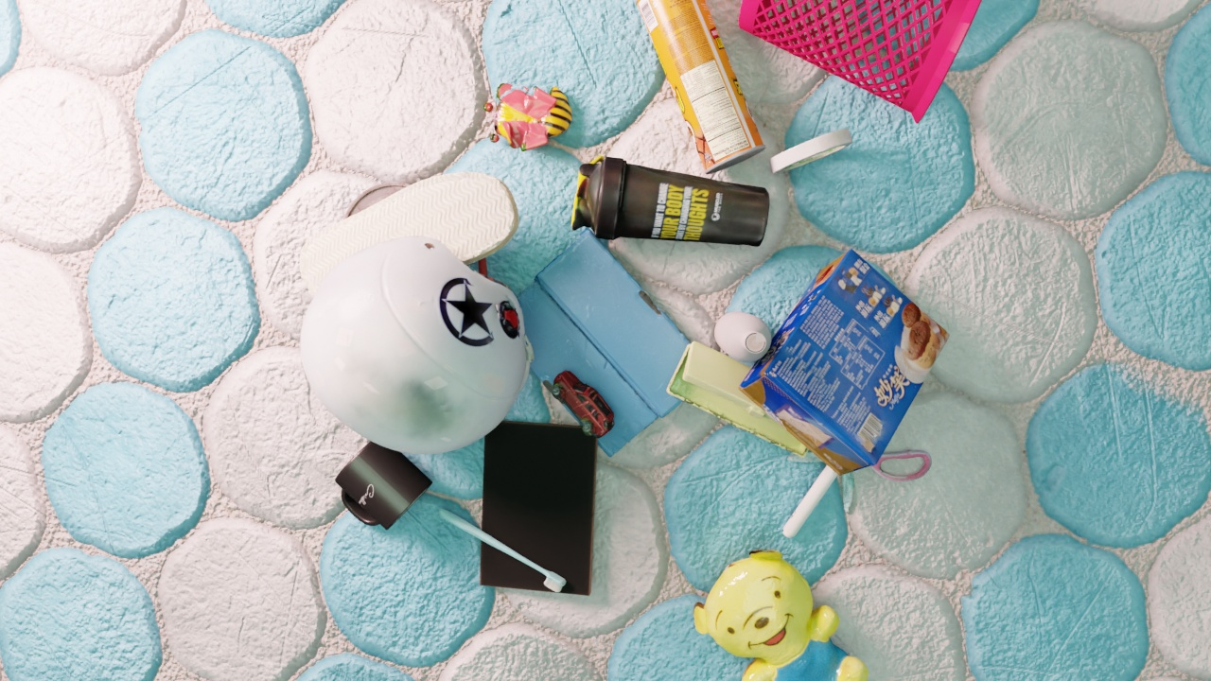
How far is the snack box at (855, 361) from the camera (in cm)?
97.0
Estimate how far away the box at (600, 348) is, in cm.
104.6
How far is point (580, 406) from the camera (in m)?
1.01
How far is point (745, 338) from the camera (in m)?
0.93
